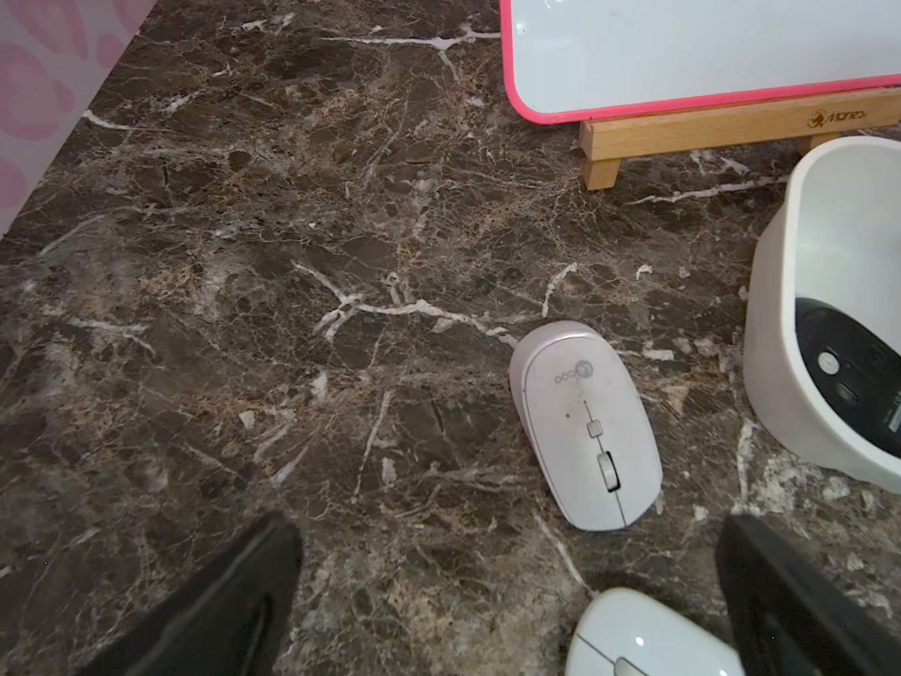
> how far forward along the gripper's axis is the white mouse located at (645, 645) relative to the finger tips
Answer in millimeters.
40 millimeters
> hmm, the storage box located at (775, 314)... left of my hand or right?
right
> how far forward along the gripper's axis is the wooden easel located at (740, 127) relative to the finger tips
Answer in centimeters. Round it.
20 centimeters
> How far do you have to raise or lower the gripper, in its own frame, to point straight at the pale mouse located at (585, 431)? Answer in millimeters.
down by 65 millimeters
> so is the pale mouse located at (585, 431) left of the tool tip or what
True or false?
false
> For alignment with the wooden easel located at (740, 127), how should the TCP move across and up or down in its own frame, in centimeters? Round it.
right by 13 centimeters; up by 5 centimeters
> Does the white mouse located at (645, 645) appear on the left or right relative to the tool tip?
right
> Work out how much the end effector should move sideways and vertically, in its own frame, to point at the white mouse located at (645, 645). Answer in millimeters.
right by 57 millimeters; down by 122 millimeters
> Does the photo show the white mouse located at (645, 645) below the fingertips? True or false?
true
